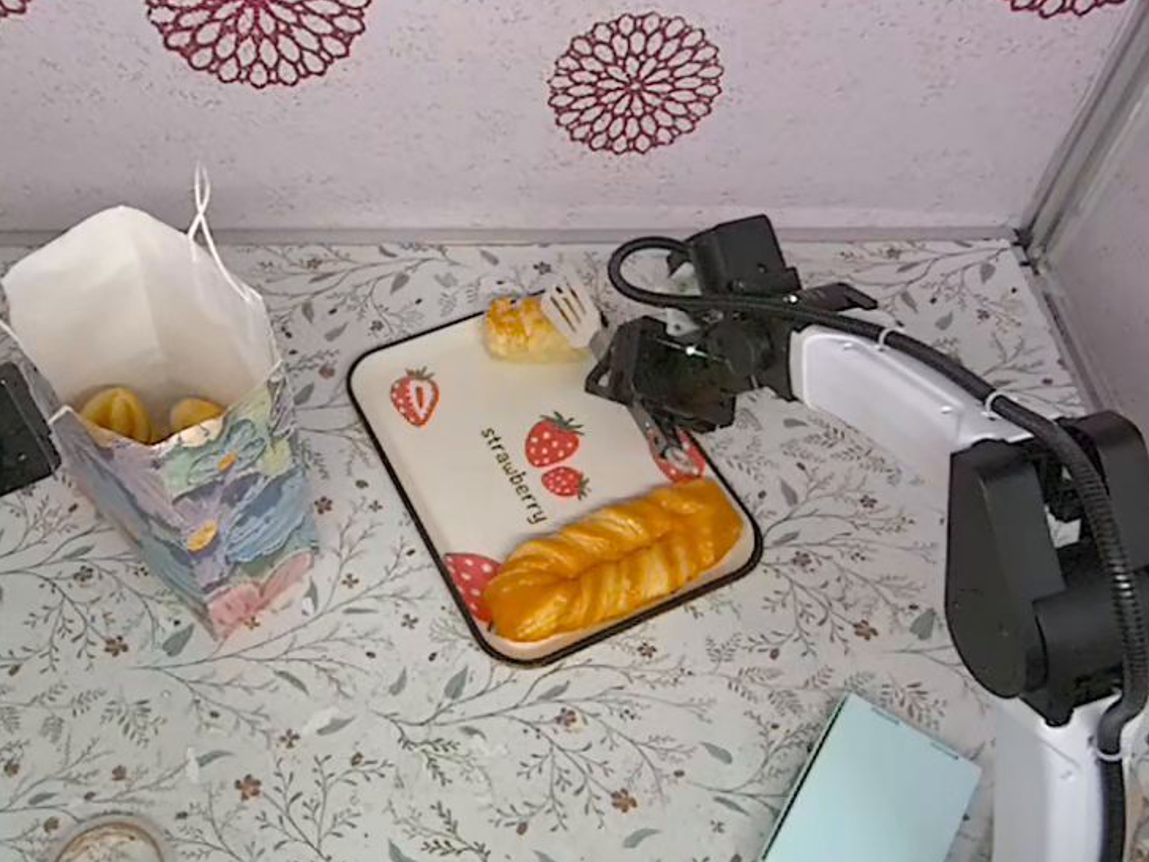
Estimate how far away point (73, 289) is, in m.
0.90
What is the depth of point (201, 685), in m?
0.93
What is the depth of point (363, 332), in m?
1.17
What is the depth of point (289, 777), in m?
0.88
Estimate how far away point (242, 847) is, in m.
0.85
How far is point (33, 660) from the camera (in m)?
0.95
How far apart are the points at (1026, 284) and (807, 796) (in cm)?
64.2
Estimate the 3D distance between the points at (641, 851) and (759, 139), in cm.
70.5
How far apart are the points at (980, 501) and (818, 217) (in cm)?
76.7
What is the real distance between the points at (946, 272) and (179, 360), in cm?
78.2
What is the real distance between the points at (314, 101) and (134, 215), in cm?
33.0
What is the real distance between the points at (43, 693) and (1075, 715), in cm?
71.9
